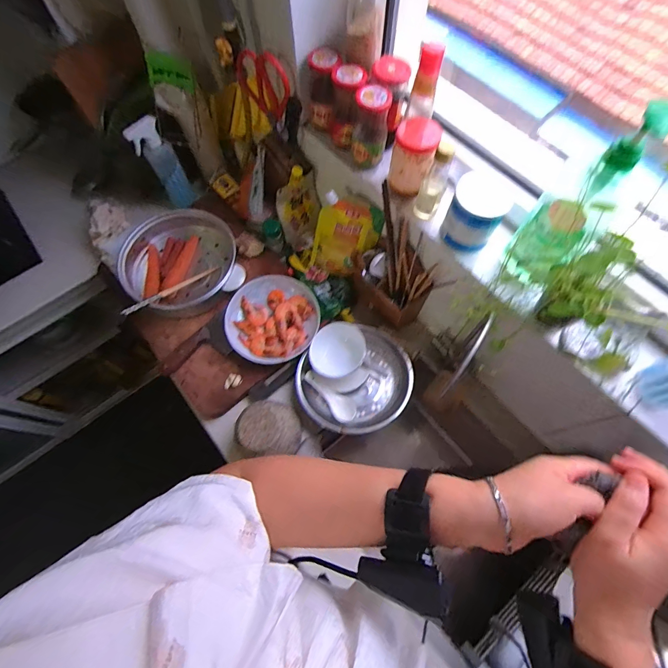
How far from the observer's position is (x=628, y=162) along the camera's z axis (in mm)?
406

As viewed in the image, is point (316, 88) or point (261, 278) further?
point (261, 278)

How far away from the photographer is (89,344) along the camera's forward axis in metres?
1.411

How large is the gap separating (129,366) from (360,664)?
1.715m

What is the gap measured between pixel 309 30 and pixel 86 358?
4.666 ft

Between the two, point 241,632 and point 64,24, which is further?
point 64,24

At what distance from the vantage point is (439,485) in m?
0.291

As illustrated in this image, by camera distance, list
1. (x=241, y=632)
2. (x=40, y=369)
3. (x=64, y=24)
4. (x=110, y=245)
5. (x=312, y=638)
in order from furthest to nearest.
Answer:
(x=40, y=369) → (x=110, y=245) → (x=64, y=24) → (x=312, y=638) → (x=241, y=632)

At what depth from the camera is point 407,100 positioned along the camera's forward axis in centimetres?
62.7

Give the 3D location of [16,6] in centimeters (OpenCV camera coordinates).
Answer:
(-54.7, -56.4, 62.4)

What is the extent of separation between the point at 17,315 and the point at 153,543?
1.113 m

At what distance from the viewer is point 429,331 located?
831 millimetres

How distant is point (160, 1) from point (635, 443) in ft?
3.650

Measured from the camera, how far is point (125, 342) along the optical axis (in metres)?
1.494

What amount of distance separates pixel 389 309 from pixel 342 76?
1.398 ft

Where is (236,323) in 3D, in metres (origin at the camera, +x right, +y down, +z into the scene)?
(-0.216, -0.024, 0.798)

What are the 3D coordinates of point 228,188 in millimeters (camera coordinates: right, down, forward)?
(-279, -386, 955)

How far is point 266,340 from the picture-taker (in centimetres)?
78.3

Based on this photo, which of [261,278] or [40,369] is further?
[40,369]

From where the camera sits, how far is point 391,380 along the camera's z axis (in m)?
0.768

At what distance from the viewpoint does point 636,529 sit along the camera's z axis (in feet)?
0.886

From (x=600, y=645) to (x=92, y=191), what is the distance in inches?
53.32

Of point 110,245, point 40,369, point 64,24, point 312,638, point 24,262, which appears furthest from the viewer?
point 40,369
